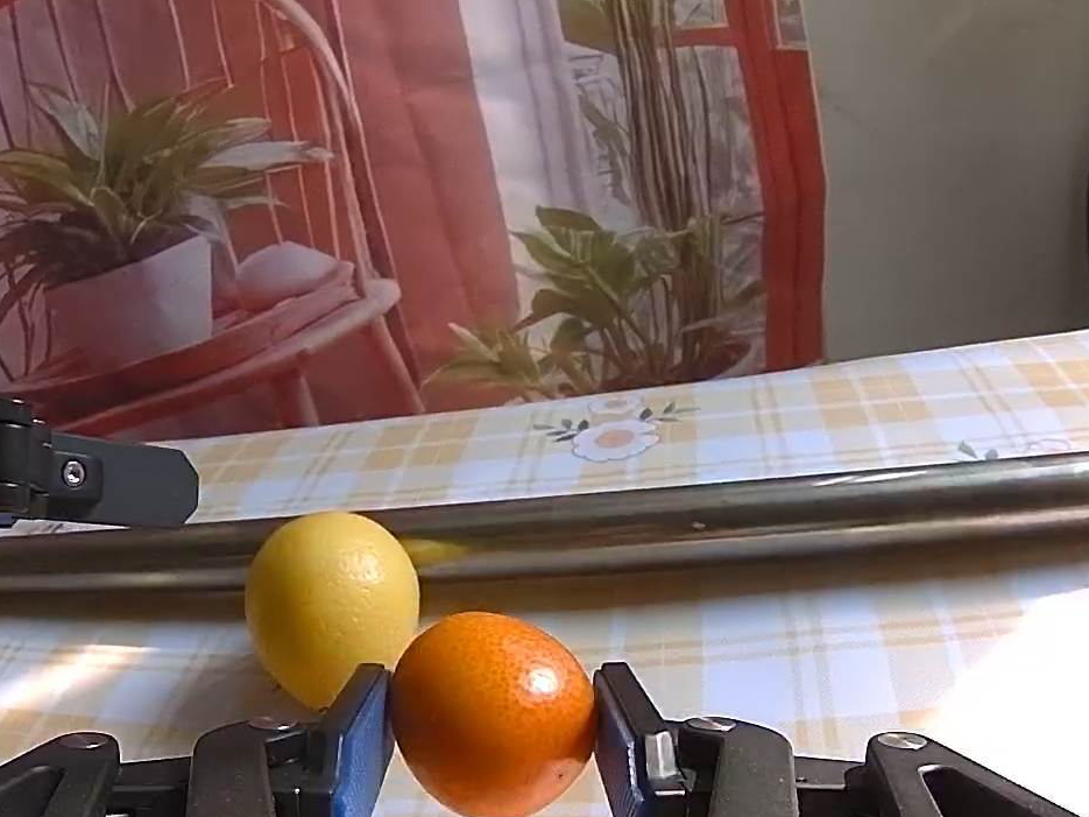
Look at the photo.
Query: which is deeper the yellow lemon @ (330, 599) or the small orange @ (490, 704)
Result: the yellow lemon
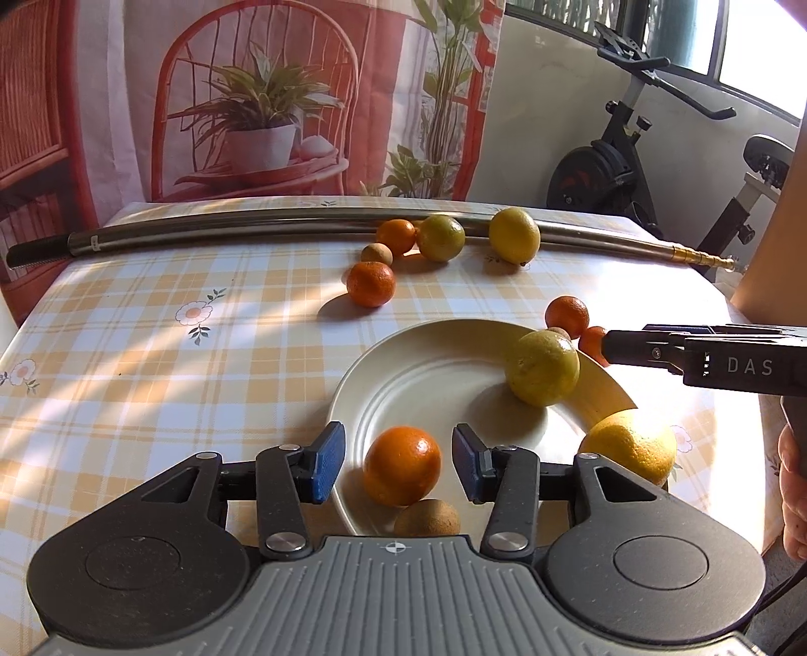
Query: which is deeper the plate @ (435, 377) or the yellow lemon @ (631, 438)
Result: the plate
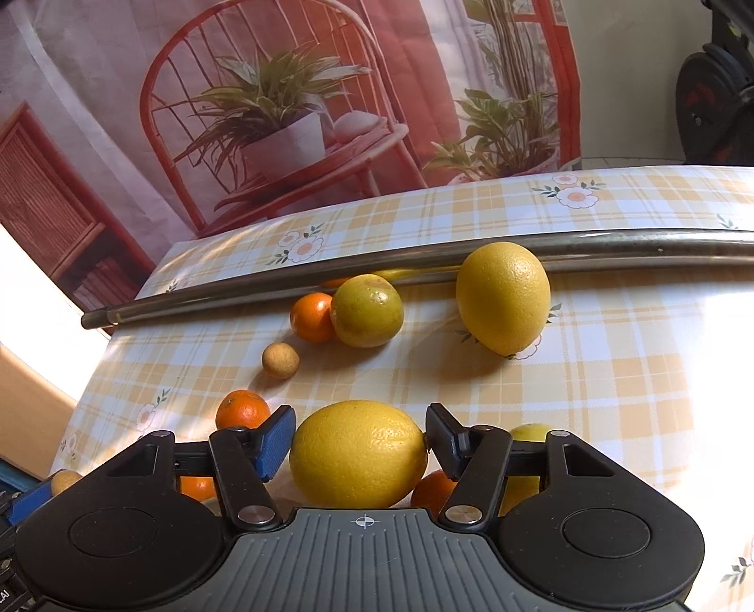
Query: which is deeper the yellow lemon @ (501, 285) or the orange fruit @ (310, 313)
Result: the orange fruit
